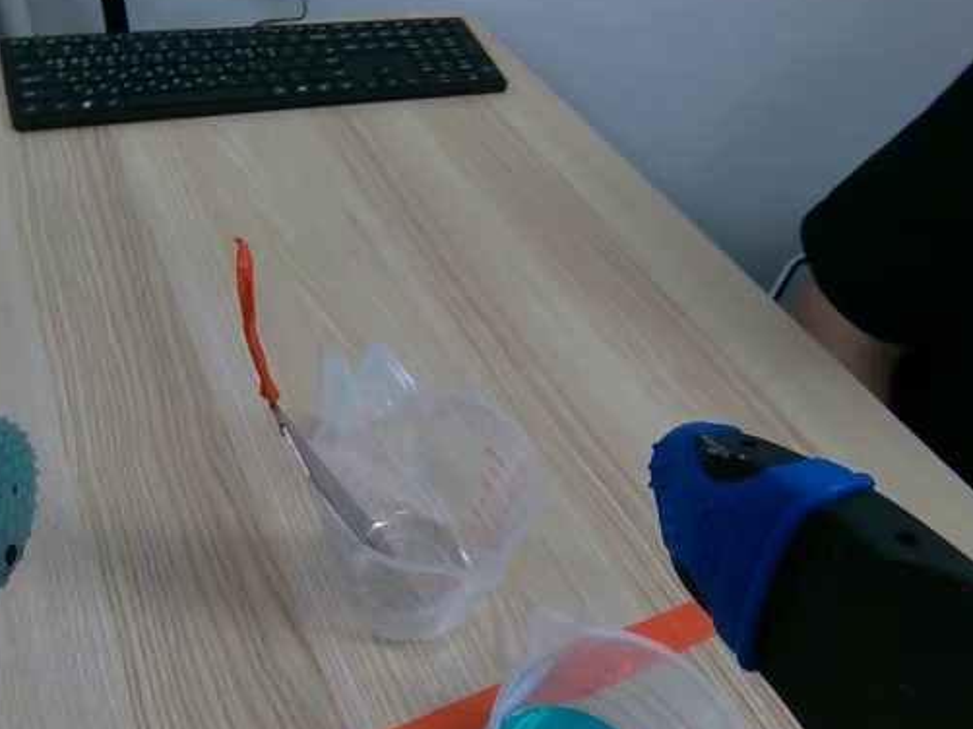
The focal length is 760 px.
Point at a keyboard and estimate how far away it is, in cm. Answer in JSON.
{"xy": [99, 78], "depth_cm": 60.4}
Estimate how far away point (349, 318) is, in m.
0.49
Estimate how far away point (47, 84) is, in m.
0.59
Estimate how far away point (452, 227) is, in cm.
56.4
